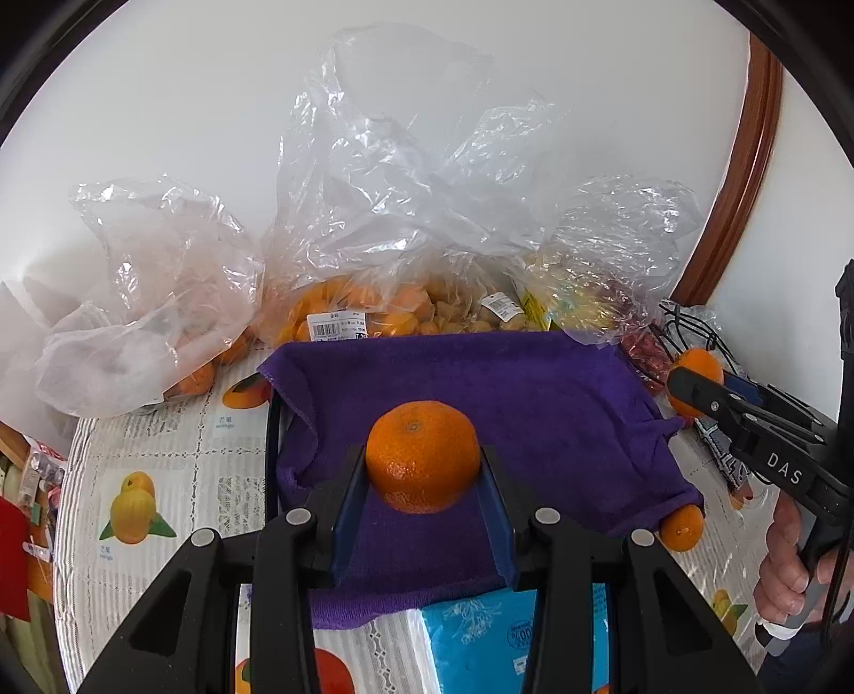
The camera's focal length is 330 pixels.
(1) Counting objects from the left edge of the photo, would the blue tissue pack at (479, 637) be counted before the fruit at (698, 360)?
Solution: yes
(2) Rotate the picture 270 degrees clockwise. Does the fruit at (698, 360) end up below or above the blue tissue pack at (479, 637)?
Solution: above
